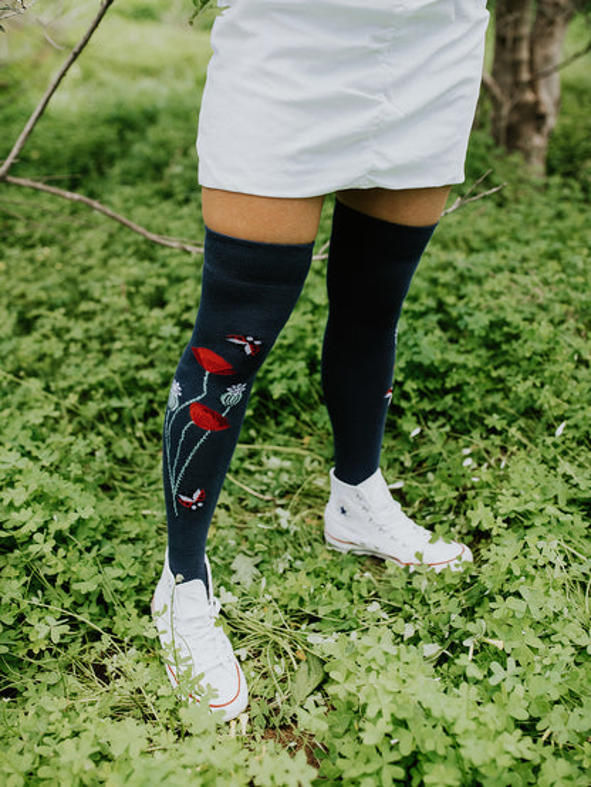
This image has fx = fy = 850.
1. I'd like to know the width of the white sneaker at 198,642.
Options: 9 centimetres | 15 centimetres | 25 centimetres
9 centimetres
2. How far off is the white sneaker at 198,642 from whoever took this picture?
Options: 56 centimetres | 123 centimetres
123 centimetres
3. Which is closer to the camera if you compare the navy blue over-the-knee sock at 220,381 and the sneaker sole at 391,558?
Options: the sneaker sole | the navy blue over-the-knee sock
the navy blue over-the-knee sock
